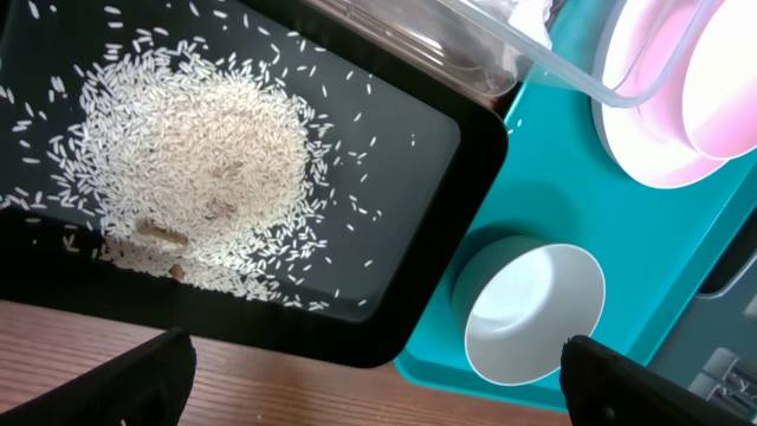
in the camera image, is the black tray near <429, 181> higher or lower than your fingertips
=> higher
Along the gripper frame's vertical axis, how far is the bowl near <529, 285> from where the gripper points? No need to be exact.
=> down: 5 in
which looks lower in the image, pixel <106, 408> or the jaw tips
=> pixel <106, 408>
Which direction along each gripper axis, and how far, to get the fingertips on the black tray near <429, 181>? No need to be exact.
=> right: 1 in; down: 1 in; forward: 7 in
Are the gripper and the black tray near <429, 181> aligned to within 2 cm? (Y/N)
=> N
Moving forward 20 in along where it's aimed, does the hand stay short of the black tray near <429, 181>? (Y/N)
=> N
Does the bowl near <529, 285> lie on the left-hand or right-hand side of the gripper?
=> right
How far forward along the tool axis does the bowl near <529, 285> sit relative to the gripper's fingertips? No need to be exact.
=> 8 in
